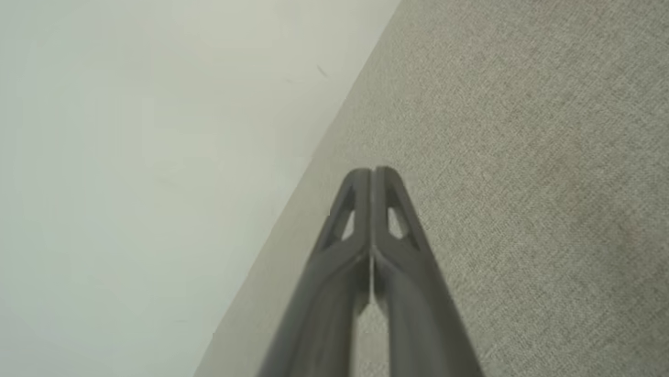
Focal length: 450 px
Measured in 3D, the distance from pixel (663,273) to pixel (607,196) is 0.035m.
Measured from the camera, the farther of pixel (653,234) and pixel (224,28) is pixel (224,28).
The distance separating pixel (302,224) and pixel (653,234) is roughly 0.345m.
